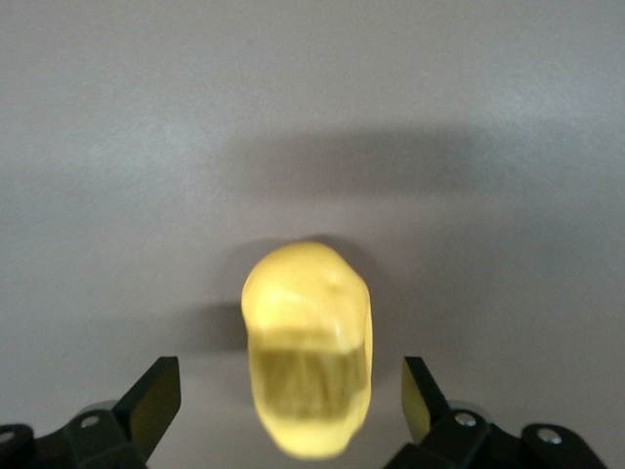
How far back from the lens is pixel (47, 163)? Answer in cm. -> 17.1 cm.
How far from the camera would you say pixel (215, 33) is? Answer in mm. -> 162 mm.
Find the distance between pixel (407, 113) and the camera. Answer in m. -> 0.170 m.
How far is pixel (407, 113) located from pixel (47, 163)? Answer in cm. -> 16.5 cm.
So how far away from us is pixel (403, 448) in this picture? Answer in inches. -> 3.4 in.
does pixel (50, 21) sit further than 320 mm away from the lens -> Nope.
